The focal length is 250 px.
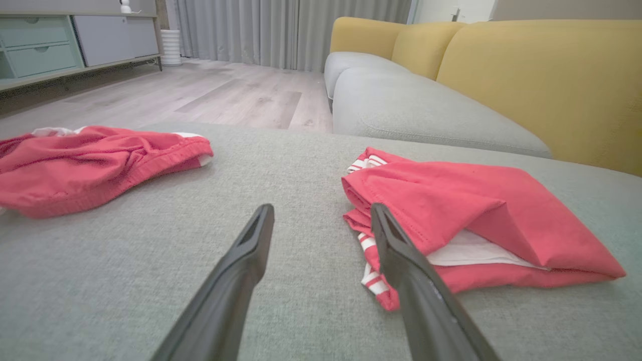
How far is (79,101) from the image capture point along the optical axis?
4.869 feet

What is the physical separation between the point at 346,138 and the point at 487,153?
240 mm

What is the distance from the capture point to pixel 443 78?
4.614 feet

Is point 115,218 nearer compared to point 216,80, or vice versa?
point 115,218

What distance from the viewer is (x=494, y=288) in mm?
178

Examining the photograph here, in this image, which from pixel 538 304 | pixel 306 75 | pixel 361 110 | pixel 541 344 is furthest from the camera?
pixel 306 75

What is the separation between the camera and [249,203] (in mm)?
229

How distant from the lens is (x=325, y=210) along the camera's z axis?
229 mm

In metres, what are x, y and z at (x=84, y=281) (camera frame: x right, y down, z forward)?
(-0.157, 0.060, 0.155)

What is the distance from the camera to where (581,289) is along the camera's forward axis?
0.600 feet

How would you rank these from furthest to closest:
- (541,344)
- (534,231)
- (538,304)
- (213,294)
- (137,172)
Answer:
(137,172), (534,231), (538,304), (541,344), (213,294)

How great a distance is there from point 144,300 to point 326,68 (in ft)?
7.887

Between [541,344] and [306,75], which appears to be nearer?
[541,344]

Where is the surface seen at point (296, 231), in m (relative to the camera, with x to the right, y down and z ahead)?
(-0.021, 0.033, 0.205)

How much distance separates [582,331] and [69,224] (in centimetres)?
39.4

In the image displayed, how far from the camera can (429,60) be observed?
1553 millimetres

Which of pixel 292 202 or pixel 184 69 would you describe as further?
pixel 184 69

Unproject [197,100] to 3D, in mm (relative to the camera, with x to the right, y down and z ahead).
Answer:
(-876, -648, 1724)

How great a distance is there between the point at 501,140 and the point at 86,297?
78.7cm

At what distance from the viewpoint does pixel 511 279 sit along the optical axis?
17.2 cm

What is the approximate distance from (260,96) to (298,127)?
0.756 meters

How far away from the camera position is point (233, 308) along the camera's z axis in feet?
0.215

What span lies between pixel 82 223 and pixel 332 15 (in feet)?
11.859
